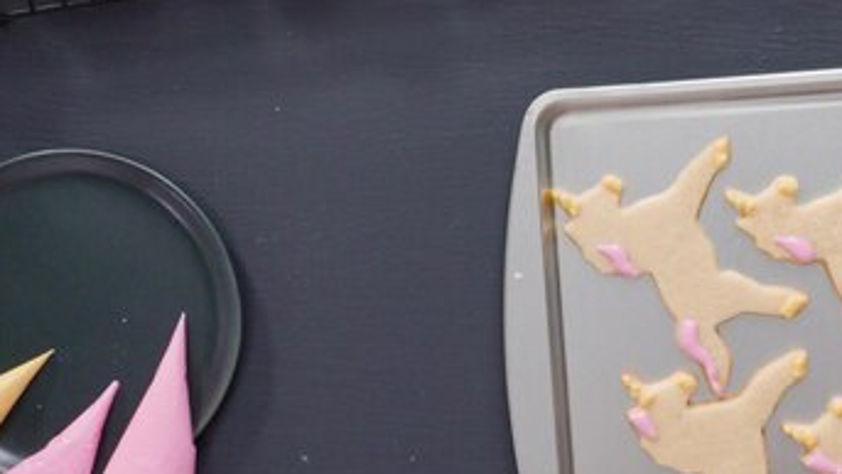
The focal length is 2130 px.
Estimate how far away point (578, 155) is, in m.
0.934
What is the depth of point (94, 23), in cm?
96.4
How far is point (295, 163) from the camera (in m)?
0.959
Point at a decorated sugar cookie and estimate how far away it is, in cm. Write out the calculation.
Pixel: (673, 259)
Edges: (600, 182), (732, 318)
Span in the image = √((732 − 600)² + (318 − 182)²) = 190 px
True span ≈ 8.2 cm
Distance from the camera = focal length × true span / span in the image = 2130 × 8.2 / 190 = 91.9 cm
